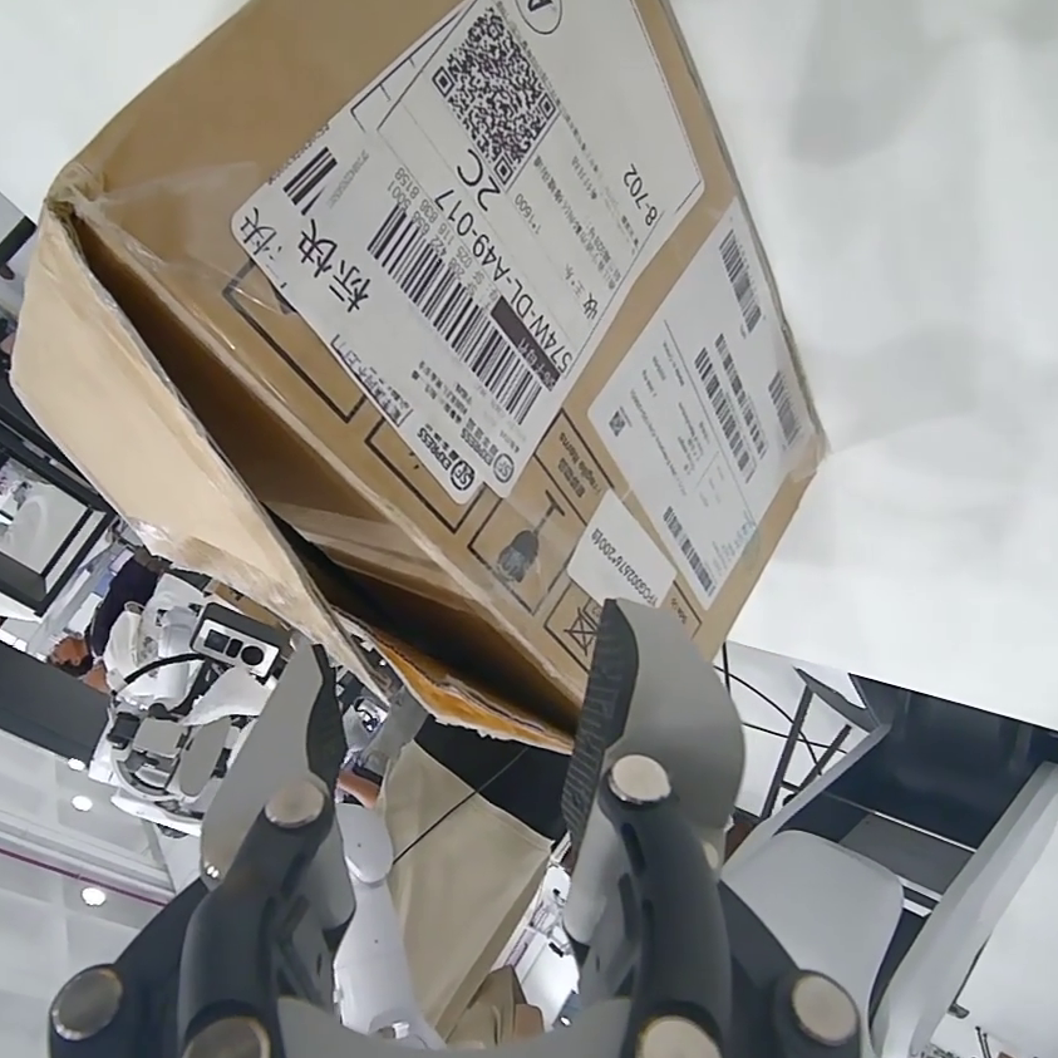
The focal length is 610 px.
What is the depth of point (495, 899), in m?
0.969
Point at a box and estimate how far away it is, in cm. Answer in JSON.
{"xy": [449, 336], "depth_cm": 13.9}
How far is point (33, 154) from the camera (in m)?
0.440
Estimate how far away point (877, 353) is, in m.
0.212
